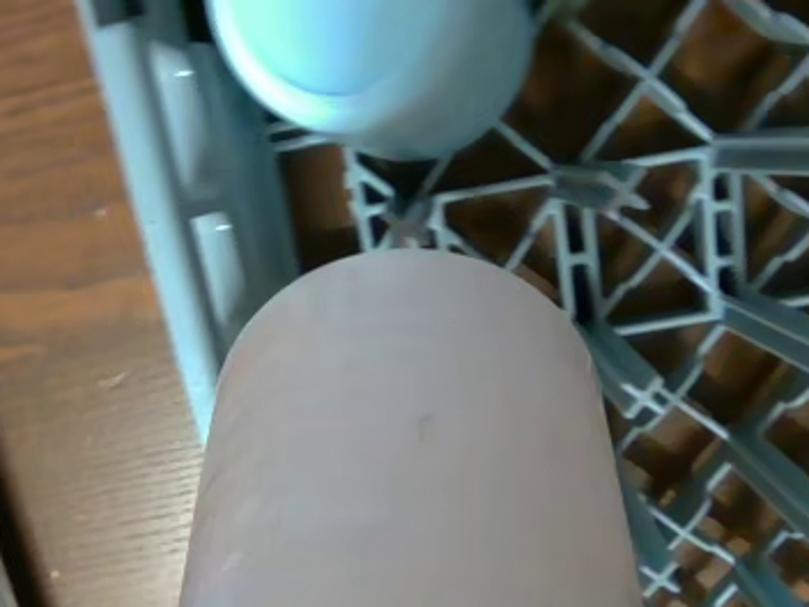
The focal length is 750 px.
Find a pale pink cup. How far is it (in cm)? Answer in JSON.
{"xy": [414, 506], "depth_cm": 8.1}
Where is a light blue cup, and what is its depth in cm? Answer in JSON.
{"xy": [368, 58], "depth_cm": 15.2}
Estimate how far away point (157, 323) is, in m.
0.279
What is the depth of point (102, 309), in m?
0.277
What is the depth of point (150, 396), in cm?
28.8
